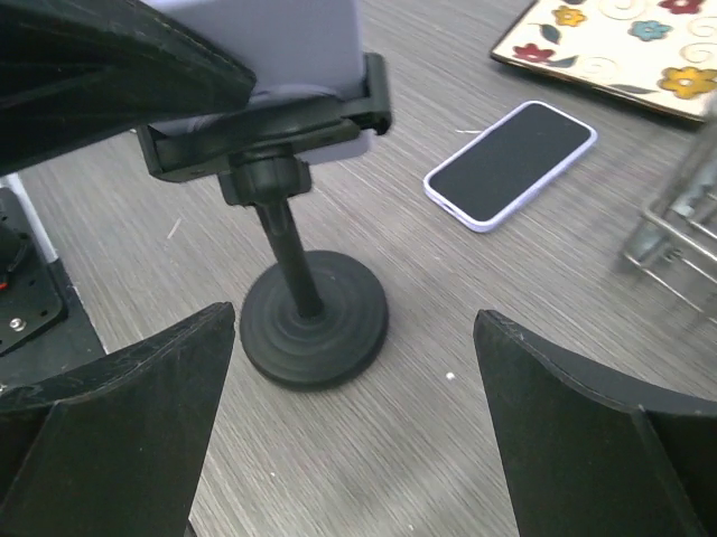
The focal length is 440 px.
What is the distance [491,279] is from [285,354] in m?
0.164

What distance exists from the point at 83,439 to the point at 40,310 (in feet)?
1.226

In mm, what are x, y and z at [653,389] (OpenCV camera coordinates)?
(54, 23, 80)

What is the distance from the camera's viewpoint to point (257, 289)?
0.342 m

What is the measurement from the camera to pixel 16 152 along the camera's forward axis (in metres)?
0.101

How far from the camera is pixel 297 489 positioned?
0.910 feet

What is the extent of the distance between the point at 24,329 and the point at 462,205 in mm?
377

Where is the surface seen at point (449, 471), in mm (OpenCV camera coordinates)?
(56, 127, 271)

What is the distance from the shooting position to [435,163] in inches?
15.80

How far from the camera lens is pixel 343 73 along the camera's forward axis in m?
0.129

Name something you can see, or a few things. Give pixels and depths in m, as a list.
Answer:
- phone stand (314, 319): 0.319 m

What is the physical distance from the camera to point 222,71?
0.108 m

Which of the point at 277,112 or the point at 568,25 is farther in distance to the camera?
the point at 568,25

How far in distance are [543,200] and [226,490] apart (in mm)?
323

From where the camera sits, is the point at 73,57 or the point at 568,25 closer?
the point at 73,57

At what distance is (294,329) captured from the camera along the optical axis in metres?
0.318

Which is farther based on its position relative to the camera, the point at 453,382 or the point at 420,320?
the point at 420,320

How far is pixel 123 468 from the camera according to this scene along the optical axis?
3.22 inches
